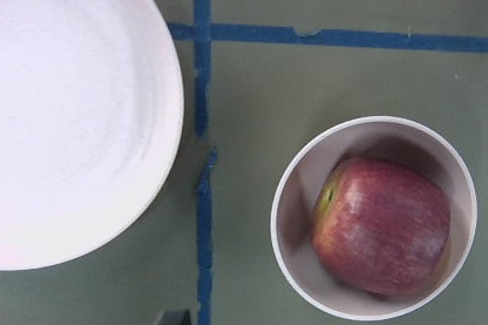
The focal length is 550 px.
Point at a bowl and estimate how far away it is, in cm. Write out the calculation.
Location: (283, 251)
Edge pixels: (270, 219), (476, 219)
Apparent size = 476 - 270 = 206 px
Real size ≈ 12.0 cm
Distance = focal length * real size / apparent size = 550 * 12.0 / 206 = 32.0 cm
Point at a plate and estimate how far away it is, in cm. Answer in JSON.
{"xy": [36, 88], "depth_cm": 31.3}
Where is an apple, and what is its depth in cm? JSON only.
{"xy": [381, 227], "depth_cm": 29.3}
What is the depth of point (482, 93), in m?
0.360
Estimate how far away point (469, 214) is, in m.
0.320
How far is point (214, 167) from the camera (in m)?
0.344
